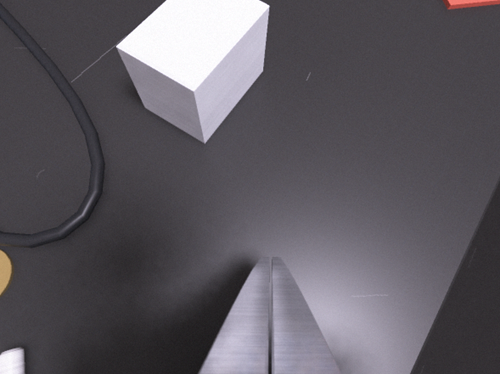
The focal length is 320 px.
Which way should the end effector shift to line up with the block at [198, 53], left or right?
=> left
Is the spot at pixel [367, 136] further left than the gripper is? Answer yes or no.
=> No.
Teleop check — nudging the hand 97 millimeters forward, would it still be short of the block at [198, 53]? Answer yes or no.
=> No.
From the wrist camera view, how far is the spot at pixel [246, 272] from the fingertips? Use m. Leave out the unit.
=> 0.030
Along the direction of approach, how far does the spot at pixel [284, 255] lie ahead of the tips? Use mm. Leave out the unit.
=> 24
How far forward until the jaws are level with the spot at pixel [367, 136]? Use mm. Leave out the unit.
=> 76
